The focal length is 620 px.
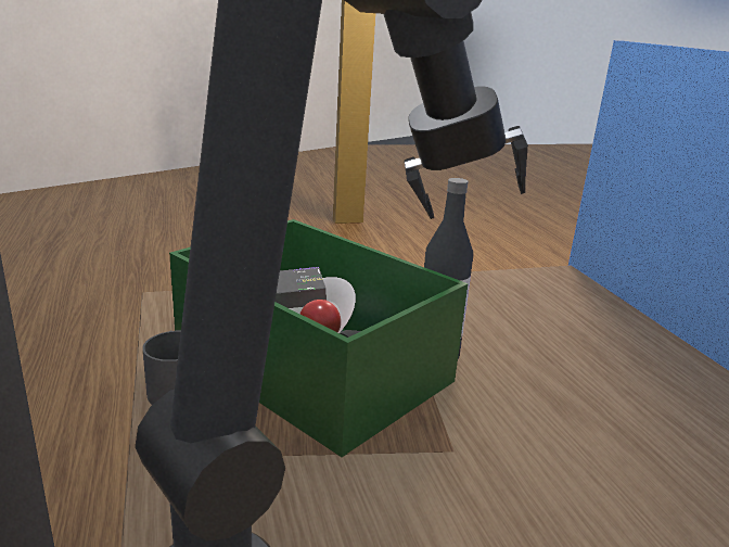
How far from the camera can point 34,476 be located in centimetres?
126.2

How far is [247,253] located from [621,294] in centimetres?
107.3

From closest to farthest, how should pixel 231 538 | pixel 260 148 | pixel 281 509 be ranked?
pixel 260 148
pixel 231 538
pixel 281 509

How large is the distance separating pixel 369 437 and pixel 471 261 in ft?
1.06

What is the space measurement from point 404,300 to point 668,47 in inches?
27.31

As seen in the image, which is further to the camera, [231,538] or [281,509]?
[281,509]

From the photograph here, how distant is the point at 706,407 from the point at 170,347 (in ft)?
2.69

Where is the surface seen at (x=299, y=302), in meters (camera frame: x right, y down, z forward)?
(-0.098, 0.043, 0.938)

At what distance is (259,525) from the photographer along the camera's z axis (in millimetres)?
693

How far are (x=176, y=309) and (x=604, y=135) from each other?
95.4 cm

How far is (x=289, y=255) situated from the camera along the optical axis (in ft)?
3.79

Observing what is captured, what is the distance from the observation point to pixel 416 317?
0.84 meters

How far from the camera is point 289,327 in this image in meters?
0.81

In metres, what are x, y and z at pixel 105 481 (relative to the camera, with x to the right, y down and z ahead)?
(-0.671, 0.538, 1.604)

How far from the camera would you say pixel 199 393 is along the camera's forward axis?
1.585 feet

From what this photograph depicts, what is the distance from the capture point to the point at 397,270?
996mm

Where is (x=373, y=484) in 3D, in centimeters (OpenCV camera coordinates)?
(1.1, 25.9, 76.4)

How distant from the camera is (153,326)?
1.09 meters

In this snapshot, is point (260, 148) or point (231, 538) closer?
point (260, 148)

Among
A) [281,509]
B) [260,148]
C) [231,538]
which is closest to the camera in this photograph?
[260,148]

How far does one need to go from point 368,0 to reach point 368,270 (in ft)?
1.89

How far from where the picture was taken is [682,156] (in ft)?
3.74
